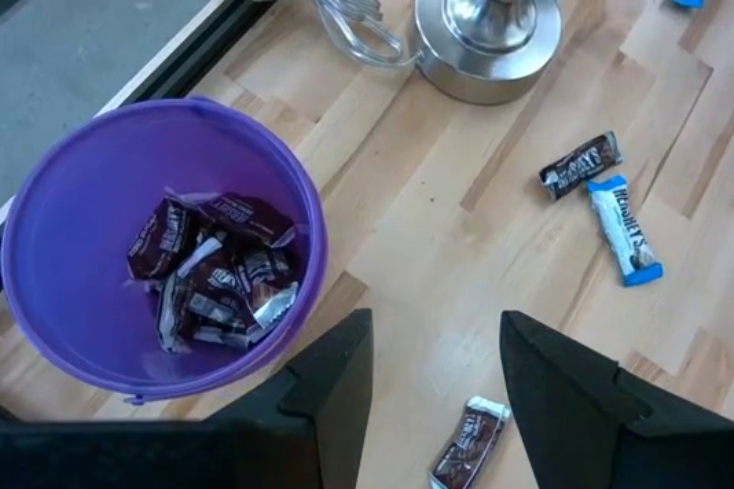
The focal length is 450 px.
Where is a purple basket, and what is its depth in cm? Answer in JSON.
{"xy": [184, 144], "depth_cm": 25.7}
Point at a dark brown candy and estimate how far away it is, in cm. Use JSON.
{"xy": [594, 157], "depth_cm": 36.8}
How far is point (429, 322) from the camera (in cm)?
33.5
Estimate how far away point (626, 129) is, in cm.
39.4
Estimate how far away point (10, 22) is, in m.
1.22
